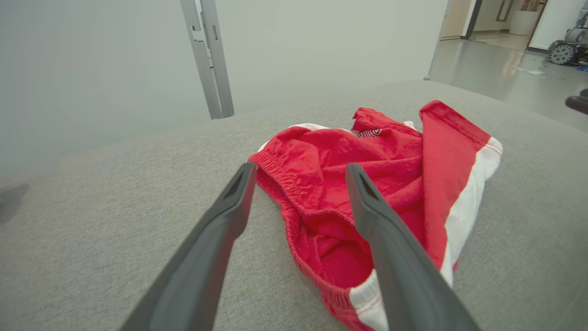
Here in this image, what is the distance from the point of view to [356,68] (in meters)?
0.857

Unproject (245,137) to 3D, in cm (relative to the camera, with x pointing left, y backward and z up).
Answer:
(7.5, -34.8, 3.4)

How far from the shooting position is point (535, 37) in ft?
9.064

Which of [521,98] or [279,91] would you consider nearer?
[279,91]

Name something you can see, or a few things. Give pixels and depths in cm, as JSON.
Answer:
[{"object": "glossy floor", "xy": [496, 69], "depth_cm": 225.3}, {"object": "open doorway", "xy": [459, 20], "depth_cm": 331.9}]

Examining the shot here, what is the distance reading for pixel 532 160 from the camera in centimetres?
30.1

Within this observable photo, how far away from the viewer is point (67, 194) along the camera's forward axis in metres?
0.255

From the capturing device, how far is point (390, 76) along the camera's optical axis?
95.4 centimetres

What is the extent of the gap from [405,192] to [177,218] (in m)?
0.219

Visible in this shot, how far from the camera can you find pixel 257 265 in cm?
18.4

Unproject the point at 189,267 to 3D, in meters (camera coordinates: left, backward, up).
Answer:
(0.028, -0.060, -0.030)

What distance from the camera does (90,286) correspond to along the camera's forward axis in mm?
169

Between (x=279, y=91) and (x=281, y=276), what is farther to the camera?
(x=279, y=91)

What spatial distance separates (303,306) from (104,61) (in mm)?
675

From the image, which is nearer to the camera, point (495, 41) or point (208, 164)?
point (208, 164)

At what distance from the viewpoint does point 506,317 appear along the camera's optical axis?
0.529 ft

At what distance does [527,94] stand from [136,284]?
8.648ft

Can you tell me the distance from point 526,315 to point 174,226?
30.8 centimetres
